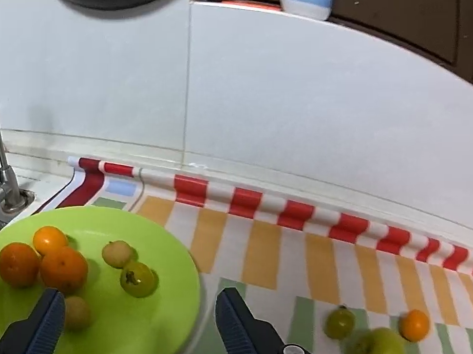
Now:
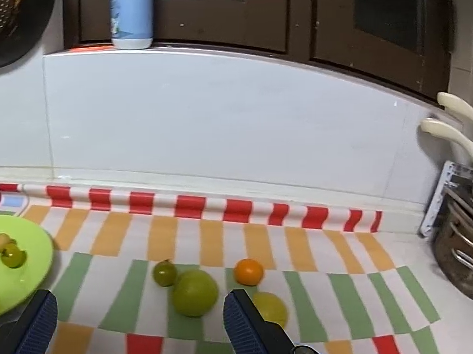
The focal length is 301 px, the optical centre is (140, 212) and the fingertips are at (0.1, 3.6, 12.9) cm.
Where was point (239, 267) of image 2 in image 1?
[408, 318]
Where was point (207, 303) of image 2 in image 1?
out of view
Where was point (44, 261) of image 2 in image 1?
[191, 293]
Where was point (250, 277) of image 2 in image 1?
[417, 332]
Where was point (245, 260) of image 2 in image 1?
[415, 312]
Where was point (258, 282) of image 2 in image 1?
[421, 338]
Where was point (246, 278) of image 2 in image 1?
[412, 333]
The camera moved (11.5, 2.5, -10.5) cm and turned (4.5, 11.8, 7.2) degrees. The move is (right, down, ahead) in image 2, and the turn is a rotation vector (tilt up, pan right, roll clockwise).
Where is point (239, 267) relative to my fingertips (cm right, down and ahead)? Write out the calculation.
In image 1: (408, 318)
Lens distortion: too large to triangulate
Depth by eye ≈ 33.6 cm
Right of the camera ≈ 11.6 cm
Down from the camera ≈ 6.5 cm
From the fingertips = (right, down, depth) - fingertips = (11.6, 6.5, 33.6) - (0.1, 3.6, 12.9) = (11.5, 2.9, 20.7) cm
Between the fingers? no
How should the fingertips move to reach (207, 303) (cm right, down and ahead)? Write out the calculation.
In image 1: out of view, so can't triangulate
Depth by eye ≈ 27.9 cm
Right of the camera ≈ 6.5 cm
Down from the camera ≈ 8.9 cm
From the fingertips = (right, down, depth) - fingertips = (6.5, 8.9, 27.9) - (0.1, 3.6, 12.9) = (6.4, 5.3, 15.0) cm
Between the fingers? no
